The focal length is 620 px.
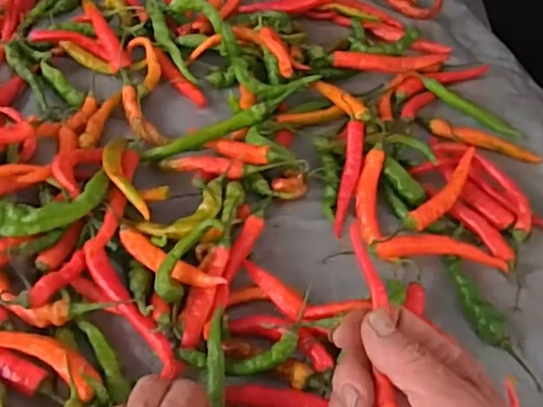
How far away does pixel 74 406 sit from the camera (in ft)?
1.200

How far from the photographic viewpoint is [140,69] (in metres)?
0.604

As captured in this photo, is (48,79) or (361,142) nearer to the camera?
(361,142)

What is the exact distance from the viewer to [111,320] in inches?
17.17

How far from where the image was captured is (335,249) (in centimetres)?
48.6

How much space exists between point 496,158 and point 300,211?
0.642 ft

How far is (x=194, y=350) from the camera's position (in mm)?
402

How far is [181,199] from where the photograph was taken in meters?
0.505

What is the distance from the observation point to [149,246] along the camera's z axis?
441mm

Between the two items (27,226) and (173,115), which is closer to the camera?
(27,226)

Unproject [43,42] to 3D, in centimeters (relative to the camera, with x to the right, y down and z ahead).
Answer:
(-22.6, -16.0, 60.9)

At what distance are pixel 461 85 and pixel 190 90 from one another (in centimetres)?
27.3

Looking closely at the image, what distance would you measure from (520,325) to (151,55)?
0.406 metres

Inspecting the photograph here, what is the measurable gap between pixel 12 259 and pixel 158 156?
143mm

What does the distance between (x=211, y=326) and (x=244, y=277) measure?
0.061m

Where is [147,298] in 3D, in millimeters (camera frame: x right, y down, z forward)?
(-83, 63, 422)

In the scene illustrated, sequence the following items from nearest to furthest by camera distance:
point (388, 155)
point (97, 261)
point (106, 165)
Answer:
point (97, 261) → point (106, 165) → point (388, 155)

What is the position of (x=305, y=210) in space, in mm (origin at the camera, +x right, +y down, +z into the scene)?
(28, 5, 504)

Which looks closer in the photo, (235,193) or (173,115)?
(235,193)

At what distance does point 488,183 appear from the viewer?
51.8cm

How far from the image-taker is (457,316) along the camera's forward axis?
1.469 feet

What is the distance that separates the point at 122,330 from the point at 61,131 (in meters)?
0.195

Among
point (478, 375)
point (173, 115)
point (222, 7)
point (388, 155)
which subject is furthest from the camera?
point (222, 7)
